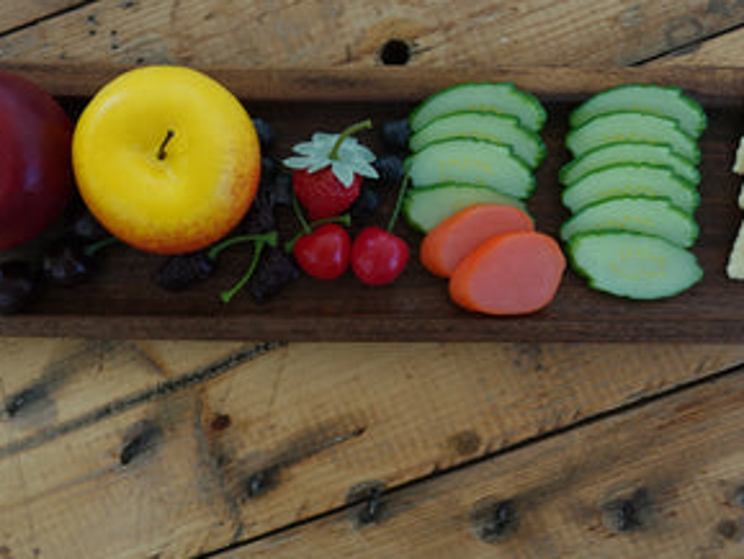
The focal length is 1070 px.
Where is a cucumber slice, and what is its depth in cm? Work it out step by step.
Location: (482, 132)
Endpoints: (415, 132), (541, 140)
Apparent size = √((541 - 415)² + (140 - 132)²) = 126 px
Real size ≈ 5.3 cm
Depth = focal length × real size / apparent size = 1070 × 5.3 / 126 = 45.0 cm
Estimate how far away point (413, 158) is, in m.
0.456
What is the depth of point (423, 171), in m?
0.455
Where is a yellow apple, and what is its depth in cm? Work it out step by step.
Location: (166, 158)
Endpoints: (101, 88), (232, 227)
Apparent size = √((232 - 101)² + (227 - 88)²) = 191 px
Real size ≈ 7.2 cm
Depth = focal length × real size / apparent size = 1070 × 7.2 / 191 = 40.3 cm
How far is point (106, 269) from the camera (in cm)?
46.5
